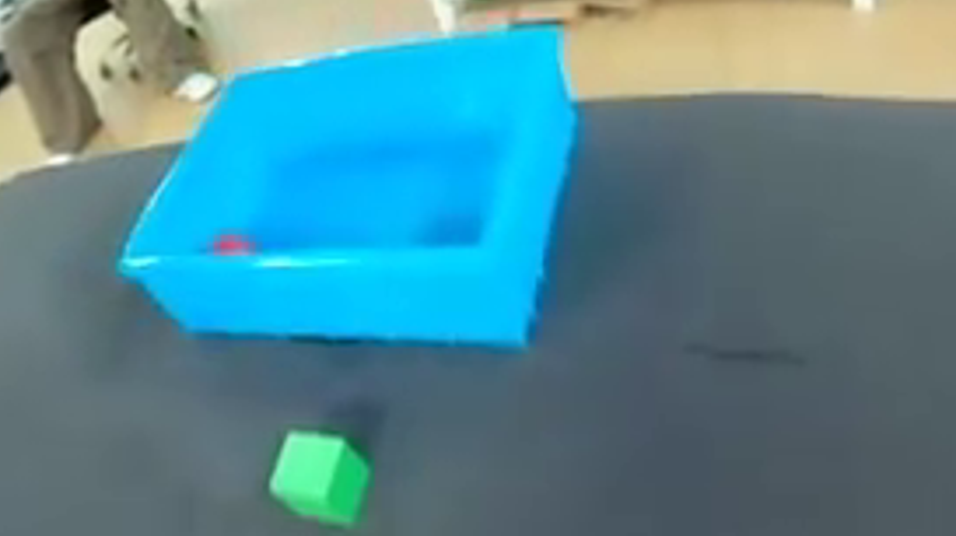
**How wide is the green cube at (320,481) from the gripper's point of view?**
Approximately 4.3 cm

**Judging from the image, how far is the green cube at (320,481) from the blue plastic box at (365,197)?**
Approximately 20.6 cm

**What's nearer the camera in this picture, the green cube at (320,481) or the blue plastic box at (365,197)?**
The green cube

